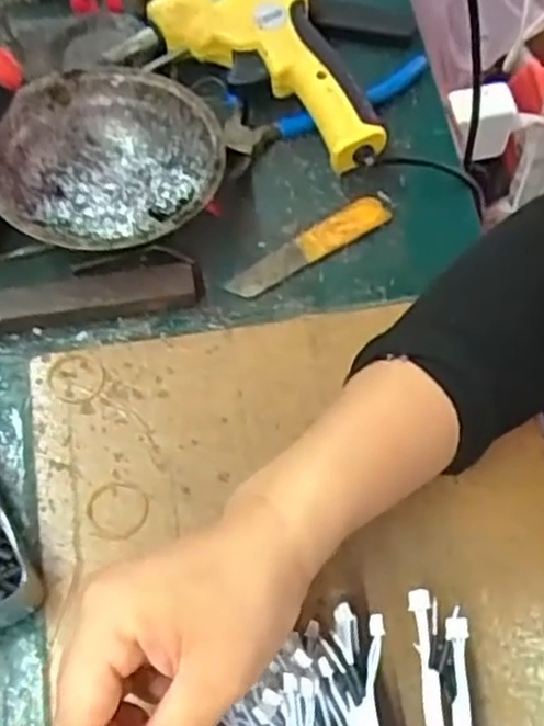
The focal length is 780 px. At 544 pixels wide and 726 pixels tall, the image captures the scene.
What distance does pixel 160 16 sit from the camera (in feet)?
1.624

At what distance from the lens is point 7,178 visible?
442 millimetres

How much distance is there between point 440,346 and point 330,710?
0.529 feet

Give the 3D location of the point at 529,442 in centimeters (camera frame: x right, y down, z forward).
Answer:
(13.2, 4.3, 39.9)

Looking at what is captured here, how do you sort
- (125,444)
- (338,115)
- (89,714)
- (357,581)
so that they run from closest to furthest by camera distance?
(89,714)
(357,581)
(125,444)
(338,115)

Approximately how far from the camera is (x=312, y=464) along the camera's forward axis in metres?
0.315

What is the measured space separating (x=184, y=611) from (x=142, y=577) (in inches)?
0.78

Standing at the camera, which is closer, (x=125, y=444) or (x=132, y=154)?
(x=125, y=444)

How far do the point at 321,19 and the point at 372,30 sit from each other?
33 millimetres

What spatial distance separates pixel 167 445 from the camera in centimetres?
39.9

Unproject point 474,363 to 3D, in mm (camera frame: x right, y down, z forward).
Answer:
(85, 2, 332)

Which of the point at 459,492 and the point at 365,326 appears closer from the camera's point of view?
the point at 459,492

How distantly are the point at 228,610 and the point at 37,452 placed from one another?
17.3cm

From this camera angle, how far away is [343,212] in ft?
1.521

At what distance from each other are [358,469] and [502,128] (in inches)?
14.92

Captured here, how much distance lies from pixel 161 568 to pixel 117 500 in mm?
120

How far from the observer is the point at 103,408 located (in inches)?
16.03

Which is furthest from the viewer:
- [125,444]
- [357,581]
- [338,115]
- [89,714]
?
[338,115]

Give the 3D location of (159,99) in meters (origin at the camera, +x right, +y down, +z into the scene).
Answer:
(-0.065, -0.149, 0.476)

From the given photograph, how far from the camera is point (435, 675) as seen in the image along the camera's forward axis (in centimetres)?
31.4

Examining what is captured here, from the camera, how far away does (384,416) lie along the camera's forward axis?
32.8cm

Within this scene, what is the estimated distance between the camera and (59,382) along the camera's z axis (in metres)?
0.415

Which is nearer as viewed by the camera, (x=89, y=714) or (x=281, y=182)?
(x=89, y=714)
